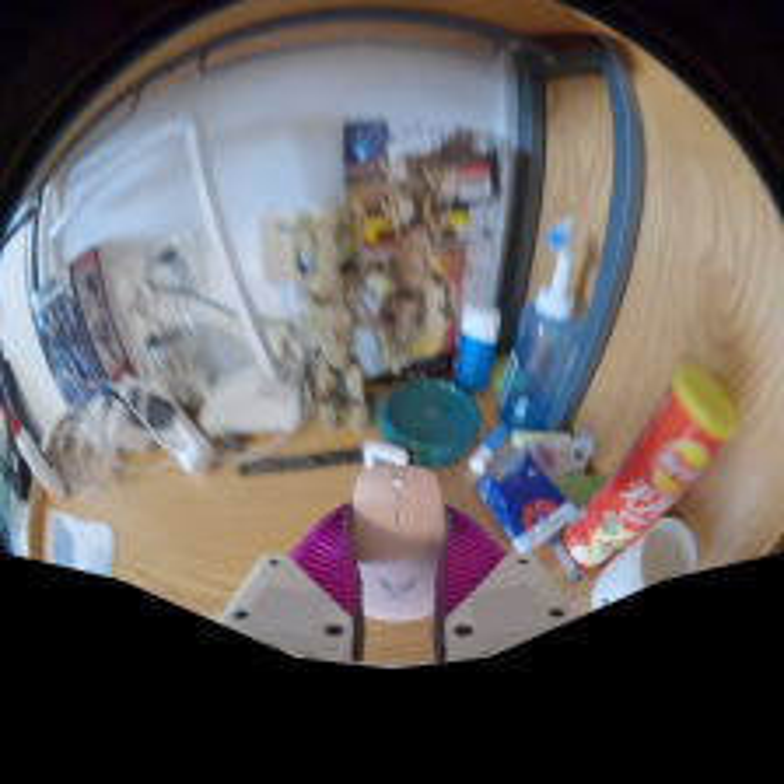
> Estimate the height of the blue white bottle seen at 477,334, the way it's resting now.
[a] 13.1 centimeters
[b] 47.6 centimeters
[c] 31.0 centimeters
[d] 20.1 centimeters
a
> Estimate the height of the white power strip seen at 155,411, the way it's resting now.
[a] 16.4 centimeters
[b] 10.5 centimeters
b
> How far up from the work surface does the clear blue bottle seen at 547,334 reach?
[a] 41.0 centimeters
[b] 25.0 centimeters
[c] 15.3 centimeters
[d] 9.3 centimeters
b
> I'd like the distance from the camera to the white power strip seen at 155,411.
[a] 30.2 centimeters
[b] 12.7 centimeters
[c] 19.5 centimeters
a
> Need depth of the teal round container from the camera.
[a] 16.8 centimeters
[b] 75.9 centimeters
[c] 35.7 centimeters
c
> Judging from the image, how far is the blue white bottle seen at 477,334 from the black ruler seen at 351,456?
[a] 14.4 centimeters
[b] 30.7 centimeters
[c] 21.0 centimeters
c
